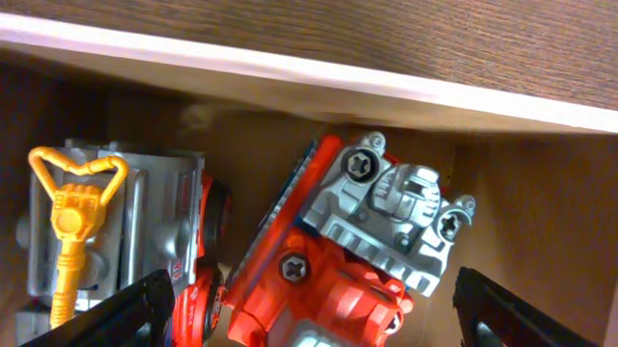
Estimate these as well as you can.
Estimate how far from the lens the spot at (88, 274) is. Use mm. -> ~89 millimeters
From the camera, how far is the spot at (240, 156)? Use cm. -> ~16.0 centimeters
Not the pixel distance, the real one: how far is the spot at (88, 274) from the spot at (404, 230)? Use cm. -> ~10.2 centimeters
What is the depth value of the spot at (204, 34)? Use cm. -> ~15.5 centimeters
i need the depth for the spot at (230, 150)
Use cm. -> ~16.0 centimeters
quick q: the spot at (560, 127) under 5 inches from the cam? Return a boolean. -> true
